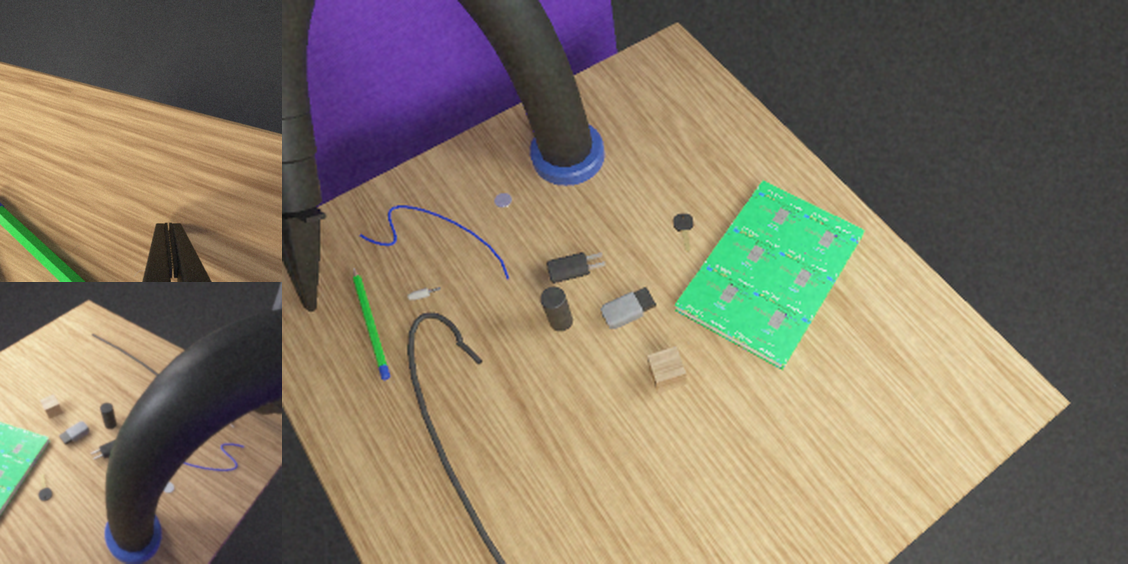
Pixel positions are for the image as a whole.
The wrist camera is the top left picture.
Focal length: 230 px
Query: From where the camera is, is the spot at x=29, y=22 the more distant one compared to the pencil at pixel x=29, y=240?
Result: Yes.
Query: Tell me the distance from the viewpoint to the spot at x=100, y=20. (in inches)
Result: 48.0 in.
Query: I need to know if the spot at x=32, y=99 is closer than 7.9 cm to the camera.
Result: No.
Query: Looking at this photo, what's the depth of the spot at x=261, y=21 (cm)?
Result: 94.7 cm.
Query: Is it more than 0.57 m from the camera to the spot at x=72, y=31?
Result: Yes.
